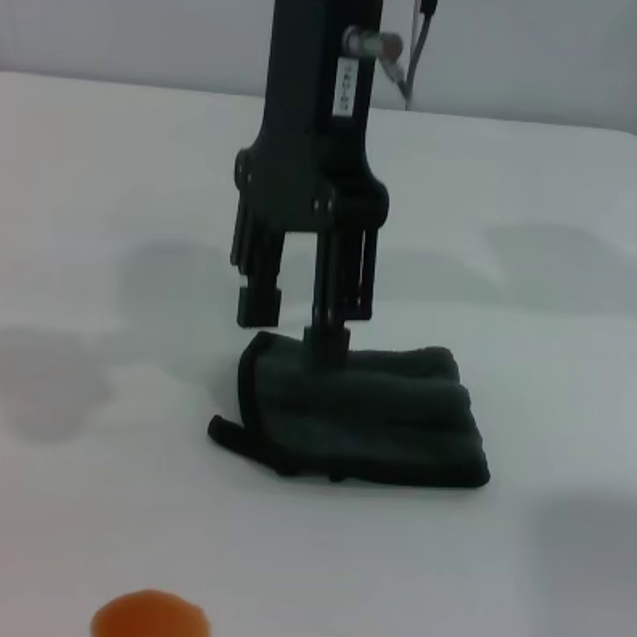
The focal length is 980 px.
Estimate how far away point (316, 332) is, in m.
0.45
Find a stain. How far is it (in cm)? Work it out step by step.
Location: (147, 628)
Edge pixels: (90, 628), (209, 628)
Size in pixels = 209 - 90 = 119 px
Actual size ~ 4.2 cm
Depth = focal length * actual size / size in pixels = 980 * 4.2 / 119 = 34.6 cm
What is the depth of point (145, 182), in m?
0.70
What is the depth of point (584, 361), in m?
0.53
